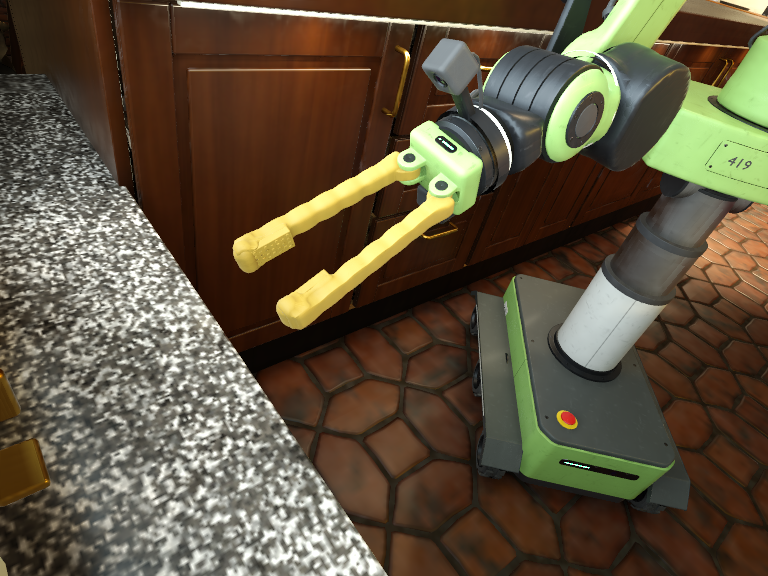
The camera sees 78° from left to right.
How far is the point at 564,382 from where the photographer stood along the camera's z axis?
1.14 meters

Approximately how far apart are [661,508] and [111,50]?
1402 mm

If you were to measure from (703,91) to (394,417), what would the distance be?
977mm

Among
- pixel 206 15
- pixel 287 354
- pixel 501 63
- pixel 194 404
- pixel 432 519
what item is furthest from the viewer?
pixel 287 354

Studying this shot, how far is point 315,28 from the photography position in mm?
709

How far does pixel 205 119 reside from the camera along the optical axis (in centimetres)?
69.1

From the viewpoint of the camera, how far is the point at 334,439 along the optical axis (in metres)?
1.16

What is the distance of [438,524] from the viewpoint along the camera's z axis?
3.454 feet

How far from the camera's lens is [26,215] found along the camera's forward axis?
0.60 m

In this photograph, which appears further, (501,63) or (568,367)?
(568,367)

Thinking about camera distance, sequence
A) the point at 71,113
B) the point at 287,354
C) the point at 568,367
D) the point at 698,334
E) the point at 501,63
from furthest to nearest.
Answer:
1. the point at 698,334
2. the point at 287,354
3. the point at 568,367
4. the point at 71,113
5. the point at 501,63

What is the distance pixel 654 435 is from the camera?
107.4 cm

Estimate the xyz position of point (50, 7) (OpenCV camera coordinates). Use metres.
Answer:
(-0.506, -0.426, 0.716)

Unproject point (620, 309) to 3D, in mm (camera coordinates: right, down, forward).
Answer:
(525, 48, 1046)

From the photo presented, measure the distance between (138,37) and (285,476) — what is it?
54.1cm

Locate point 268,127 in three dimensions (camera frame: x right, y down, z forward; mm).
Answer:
(-187, -260, 765)

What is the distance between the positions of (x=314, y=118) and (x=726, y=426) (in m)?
1.56

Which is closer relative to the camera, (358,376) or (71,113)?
(71,113)

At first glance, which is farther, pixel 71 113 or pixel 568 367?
pixel 568 367

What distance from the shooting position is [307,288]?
0.979 feet

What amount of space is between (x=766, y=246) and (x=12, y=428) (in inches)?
132.24

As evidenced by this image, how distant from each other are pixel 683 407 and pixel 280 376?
4.165 feet

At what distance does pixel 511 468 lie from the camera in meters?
1.08
